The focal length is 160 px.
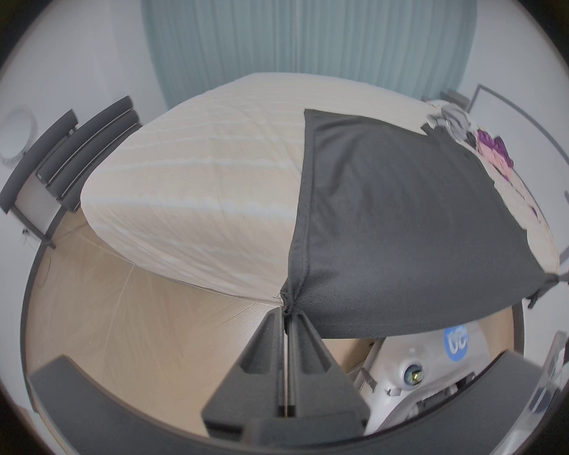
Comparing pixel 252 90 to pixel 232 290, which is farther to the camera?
pixel 252 90

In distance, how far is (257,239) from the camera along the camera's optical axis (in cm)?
19.0

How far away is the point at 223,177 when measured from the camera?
200 mm

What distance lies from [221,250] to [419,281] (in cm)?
24.1

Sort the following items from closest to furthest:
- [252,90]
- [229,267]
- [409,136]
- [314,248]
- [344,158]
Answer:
1. [314,248]
2. [344,158]
3. [229,267]
4. [409,136]
5. [252,90]

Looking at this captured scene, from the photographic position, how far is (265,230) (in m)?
0.181

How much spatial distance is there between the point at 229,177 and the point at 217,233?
74 mm

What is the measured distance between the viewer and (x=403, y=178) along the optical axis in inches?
8.06

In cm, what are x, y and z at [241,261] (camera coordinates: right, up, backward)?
(-6.5, -5.1, -23.2)

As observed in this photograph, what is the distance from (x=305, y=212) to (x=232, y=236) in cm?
9.3

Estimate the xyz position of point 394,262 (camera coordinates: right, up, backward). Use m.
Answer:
(0.103, -0.033, -0.131)

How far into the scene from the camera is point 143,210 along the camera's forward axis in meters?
0.195

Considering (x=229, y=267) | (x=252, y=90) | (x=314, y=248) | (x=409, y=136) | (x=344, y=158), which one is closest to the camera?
(x=314, y=248)

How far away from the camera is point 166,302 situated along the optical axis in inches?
18.99

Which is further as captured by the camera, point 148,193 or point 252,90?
point 252,90

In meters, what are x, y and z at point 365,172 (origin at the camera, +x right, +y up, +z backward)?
(0.114, 0.078, -0.206)

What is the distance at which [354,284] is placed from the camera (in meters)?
0.129

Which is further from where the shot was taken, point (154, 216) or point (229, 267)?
point (229, 267)

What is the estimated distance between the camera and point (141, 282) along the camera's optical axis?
51.8 cm

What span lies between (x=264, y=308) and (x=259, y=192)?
17.01 inches

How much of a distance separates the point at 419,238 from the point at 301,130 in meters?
0.266

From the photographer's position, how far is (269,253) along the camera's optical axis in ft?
0.662

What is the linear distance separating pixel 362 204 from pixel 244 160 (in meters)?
0.171
